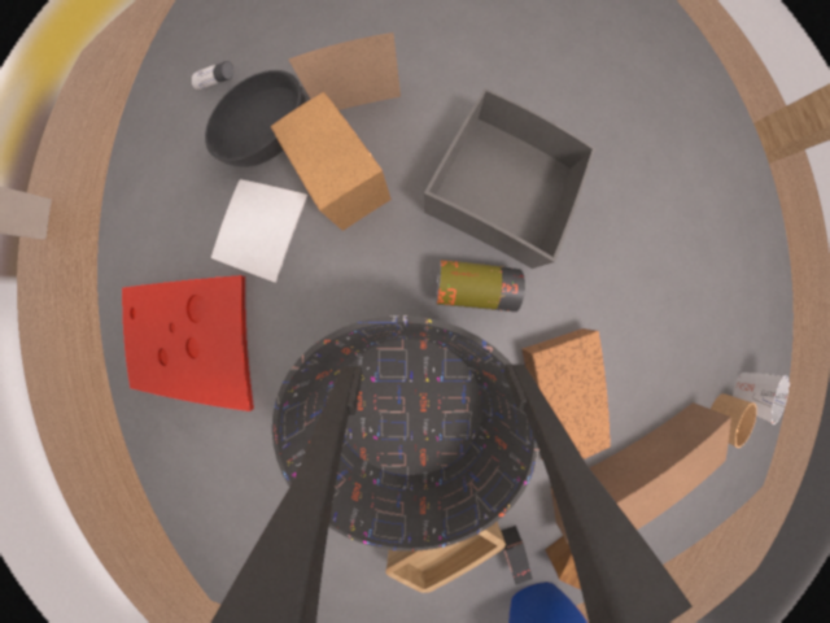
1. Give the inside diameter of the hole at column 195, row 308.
2.8 cm.
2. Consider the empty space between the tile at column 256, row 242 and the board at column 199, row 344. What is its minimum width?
0.4 cm.
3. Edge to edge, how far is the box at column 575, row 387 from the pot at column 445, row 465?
3.3 cm.
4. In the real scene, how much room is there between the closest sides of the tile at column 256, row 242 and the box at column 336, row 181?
1.0 cm.
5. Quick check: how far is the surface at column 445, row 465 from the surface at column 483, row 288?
15.1 cm.
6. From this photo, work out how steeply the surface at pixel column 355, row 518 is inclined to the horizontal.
76 deg.
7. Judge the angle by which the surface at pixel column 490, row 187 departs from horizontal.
0 deg.
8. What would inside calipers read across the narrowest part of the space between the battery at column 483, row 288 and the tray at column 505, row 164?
1.0 cm.
